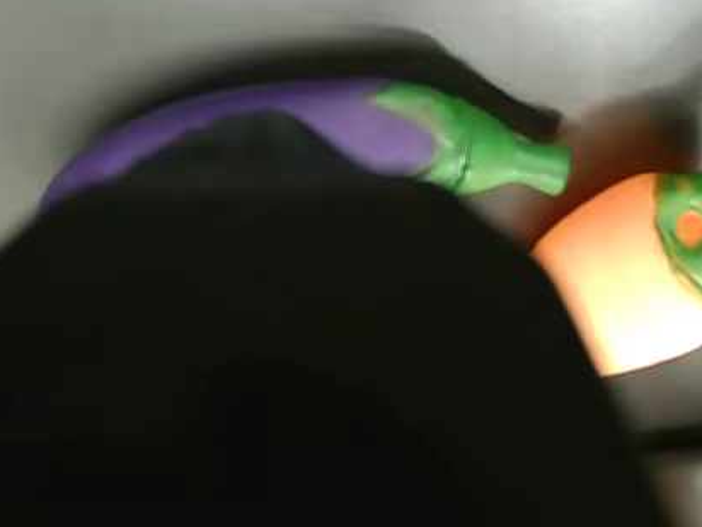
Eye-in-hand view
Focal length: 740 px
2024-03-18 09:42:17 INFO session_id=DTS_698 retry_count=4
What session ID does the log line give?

The session ID in the log line is DTS_698.

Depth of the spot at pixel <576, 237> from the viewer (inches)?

6.8in

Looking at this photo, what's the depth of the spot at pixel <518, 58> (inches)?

6.4in

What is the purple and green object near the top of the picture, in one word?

Eggplant

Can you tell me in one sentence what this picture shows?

A toy-like purple eggplant with a green stem and an orange object with a green top lie on a grey surface, with a large dark shape blocking much of the view.

